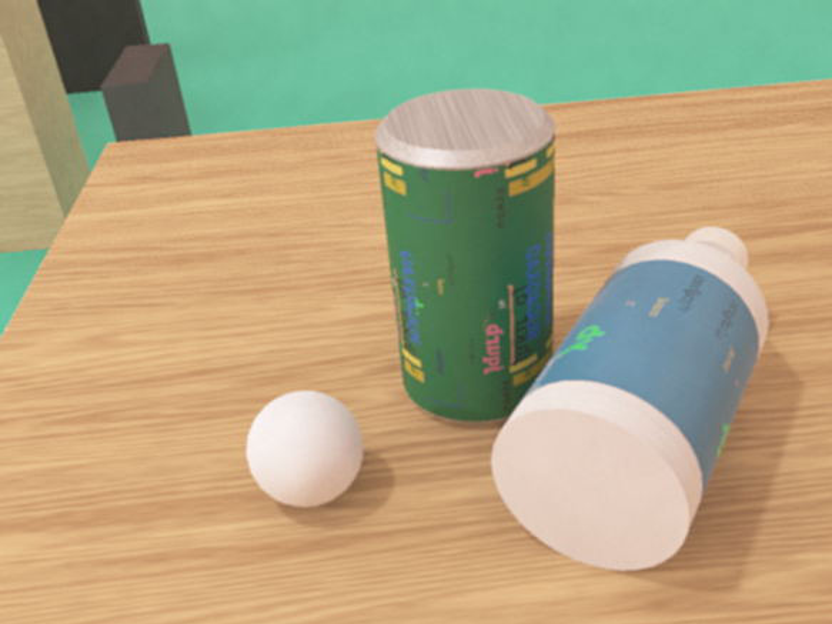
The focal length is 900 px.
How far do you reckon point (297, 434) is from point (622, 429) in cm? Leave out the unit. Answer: 12
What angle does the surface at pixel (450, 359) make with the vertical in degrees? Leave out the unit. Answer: 0
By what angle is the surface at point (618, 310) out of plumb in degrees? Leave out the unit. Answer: 71
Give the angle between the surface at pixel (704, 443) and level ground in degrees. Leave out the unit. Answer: 67
